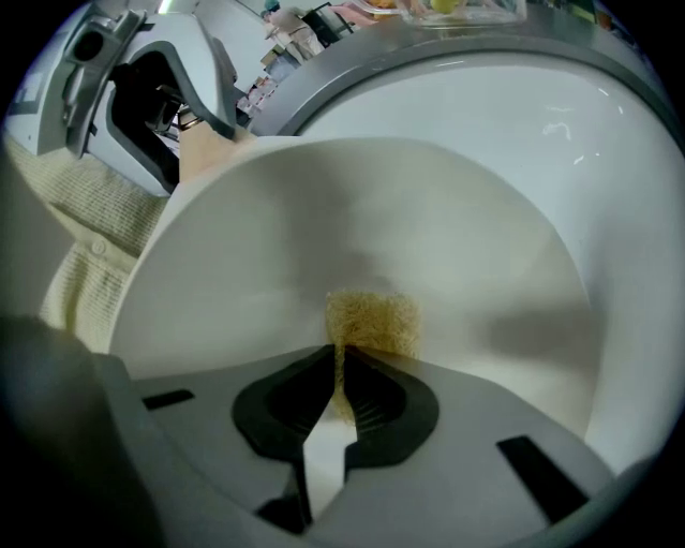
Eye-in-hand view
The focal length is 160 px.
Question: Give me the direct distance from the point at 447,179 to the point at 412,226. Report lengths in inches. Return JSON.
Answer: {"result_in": 1.6}

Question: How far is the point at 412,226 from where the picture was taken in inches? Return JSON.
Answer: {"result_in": 4.1}

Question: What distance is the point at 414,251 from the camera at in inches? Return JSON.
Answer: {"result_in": 4.4}

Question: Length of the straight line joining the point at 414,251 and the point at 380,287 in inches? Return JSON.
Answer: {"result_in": 1.5}

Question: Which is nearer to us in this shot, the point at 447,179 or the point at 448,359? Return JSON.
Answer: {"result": "point at 447,179"}

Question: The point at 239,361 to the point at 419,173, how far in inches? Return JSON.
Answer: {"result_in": 7.5}

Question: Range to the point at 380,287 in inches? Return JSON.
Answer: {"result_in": 4.6}

